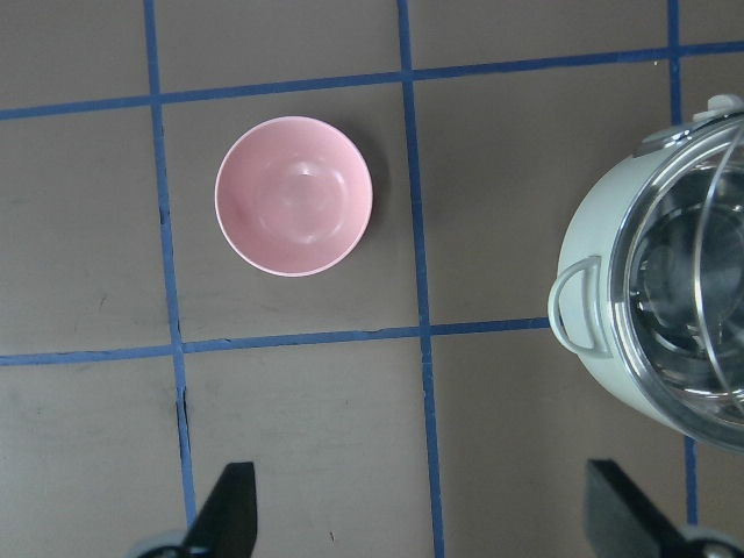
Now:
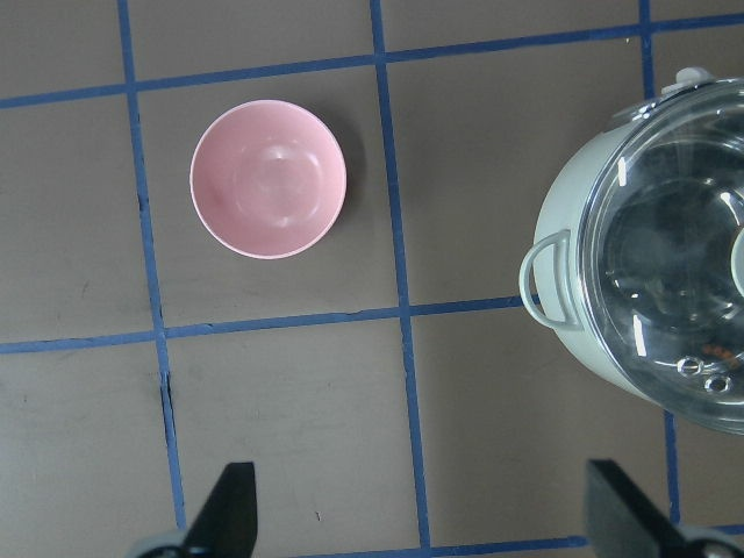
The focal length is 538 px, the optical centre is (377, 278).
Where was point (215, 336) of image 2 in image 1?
[233, 351]
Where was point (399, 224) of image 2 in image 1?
[421, 243]
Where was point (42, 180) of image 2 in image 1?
[63, 191]
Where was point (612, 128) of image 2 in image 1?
[642, 153]
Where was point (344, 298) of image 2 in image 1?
[365, 316]
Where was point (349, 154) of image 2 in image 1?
[374, 171]
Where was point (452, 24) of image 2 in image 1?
[480, 45]
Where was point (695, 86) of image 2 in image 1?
[728, 114]
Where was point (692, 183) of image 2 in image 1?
[720, 209]
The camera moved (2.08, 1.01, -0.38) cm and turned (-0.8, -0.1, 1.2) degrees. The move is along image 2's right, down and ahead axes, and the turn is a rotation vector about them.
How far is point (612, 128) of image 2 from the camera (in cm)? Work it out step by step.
Match in image 1: (642, 153)
Lens distortion: small
Corrected for the turn = (642, 153) rotated by (0.8, 0.1, -1.2) degrees = (641, 139)
Disparity in x = 641 - 612 = 29 px
Pixels from centre = 641 - 377 = 264 px
Depth = (focal length * move right - pixels from centre * move ahead) / disparity = (538 * 2.08 - 264 * (-0.38)) / 29 = (1119.04 - (-100.32)) / 29 = 1219.36 / 29 = 42.0 cm
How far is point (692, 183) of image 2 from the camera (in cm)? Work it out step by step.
Match in image 1: (720, 209)
Lens distortion: small
Corrected for the turn = (720, 209) rotated by (0.8, 0.1, -1.2) degrees = (720, 194)
Disparity in x = 720 - 692 = 28 px
Pixels from centre = 720 - 377 = 343 px
Depth = (focal length * move right - pixels from centre * move ahead) / disparity = (538 * 2.08 - 343 * (-0.38)) / 28 = (1119.04 - (-130.34)) / 28 = 1249.38 / 28 = 44.6 cm
